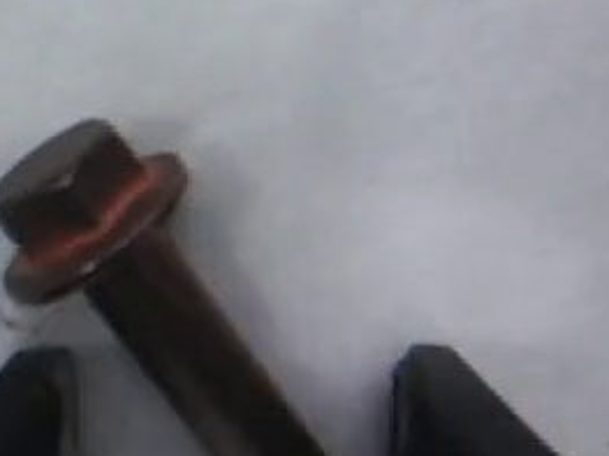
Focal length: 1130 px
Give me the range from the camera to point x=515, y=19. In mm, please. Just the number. 119
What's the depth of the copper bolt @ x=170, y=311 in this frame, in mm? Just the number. 109
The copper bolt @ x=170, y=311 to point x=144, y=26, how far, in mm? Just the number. 29
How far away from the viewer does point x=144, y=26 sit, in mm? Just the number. 114
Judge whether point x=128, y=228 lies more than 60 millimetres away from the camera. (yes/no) yes
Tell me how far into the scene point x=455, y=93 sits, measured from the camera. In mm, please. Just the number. 121
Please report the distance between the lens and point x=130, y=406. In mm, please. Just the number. 127
